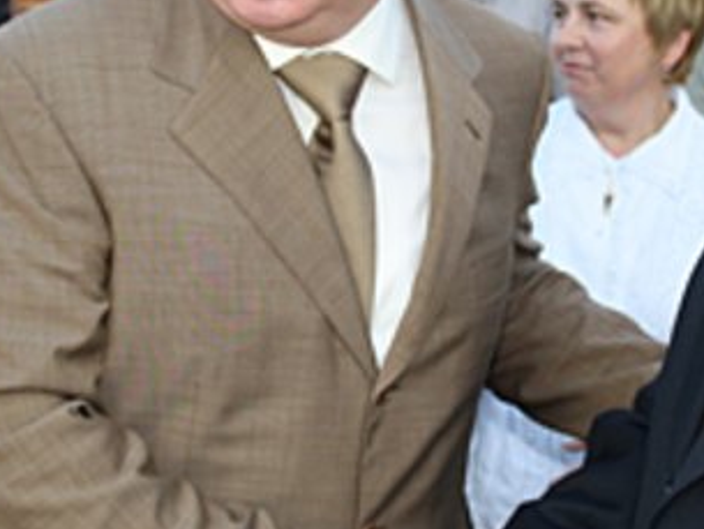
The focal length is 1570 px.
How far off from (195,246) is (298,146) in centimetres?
18

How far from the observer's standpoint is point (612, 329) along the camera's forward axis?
8.09 feet

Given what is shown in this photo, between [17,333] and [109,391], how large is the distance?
15cm

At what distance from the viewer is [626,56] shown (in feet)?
11.9

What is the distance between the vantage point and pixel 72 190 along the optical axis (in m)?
1.78

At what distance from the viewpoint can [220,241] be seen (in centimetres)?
183

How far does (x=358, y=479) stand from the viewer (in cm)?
195

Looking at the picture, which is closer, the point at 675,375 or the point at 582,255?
the point at 675,375

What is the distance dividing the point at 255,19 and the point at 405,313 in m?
0.40

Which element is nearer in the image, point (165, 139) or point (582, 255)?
point (165, 139)

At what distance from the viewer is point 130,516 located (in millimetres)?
1765

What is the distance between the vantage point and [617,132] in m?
3.65

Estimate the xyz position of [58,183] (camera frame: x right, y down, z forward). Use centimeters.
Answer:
(-33, -9, 178)

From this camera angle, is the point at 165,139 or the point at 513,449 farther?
the point at 513,449

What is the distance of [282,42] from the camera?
1.97m

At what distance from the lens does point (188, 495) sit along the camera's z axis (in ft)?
5.95

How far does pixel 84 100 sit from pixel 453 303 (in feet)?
1.77

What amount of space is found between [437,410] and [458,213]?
0.83 feet

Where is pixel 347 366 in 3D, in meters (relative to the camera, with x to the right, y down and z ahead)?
(0.00, 0.12, 1.89)

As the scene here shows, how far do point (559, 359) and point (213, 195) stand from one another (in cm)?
79

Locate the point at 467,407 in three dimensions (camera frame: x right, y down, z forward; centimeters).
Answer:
(16, 19, 212)
